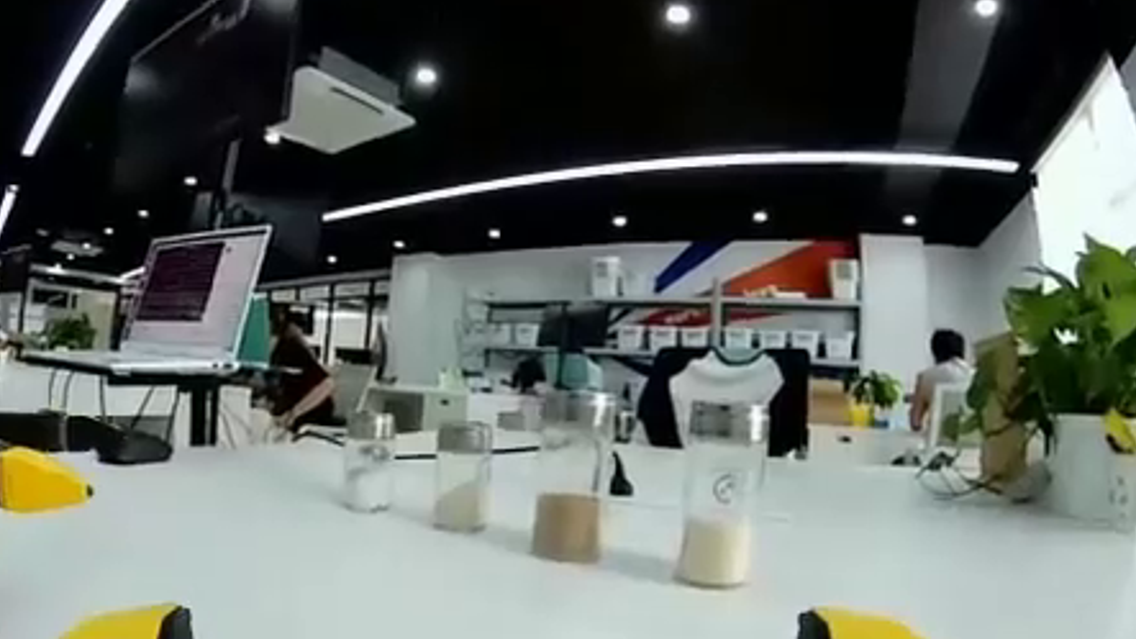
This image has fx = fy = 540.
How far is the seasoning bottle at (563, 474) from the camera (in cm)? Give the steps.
Physical size: about 4.9 cm
Edge pixels: (536, 472), (605, 479)
Size in pixels = sqrt((605 - 536)^2 + (479 - 472)^2) = 69 px
Depth = focal length * physical size / size in pixels = 540 * 4.9 / 69 = 38.3 cm
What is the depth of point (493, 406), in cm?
397.3
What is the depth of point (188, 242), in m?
0.902
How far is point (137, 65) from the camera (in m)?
0.887
